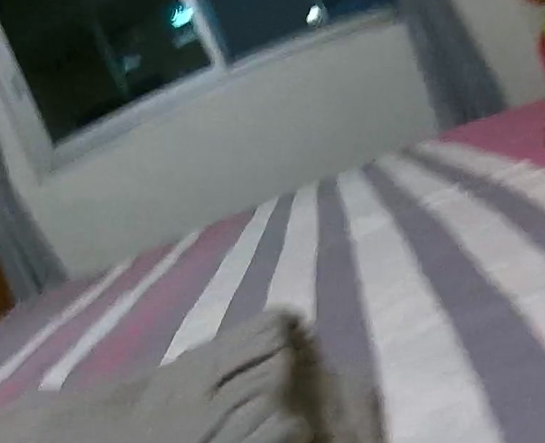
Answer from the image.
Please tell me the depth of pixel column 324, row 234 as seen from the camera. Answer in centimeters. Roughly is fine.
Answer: 71cm
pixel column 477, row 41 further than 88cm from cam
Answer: yes
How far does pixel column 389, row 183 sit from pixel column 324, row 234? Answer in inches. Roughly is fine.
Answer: 9in
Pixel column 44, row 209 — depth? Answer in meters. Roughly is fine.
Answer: 2.05m
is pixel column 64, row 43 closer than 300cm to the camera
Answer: yes
